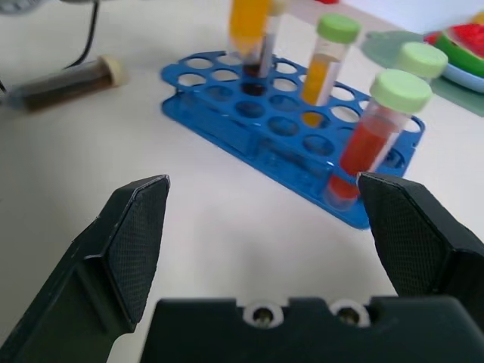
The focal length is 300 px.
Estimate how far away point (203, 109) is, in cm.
27.9
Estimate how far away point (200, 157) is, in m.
0.280
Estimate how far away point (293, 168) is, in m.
0.279
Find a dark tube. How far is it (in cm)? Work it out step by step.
Location: (67, 82)
Opposite edges: (58, 73), (67, 100)
Size in the image = √((67 - 58)² + (100 - 73)²) = 28 px
Real size ≈ 2.7 cm
Depth = focal length × real size / size in the image = 300 × 2.7 / 28 = 28.9 cm
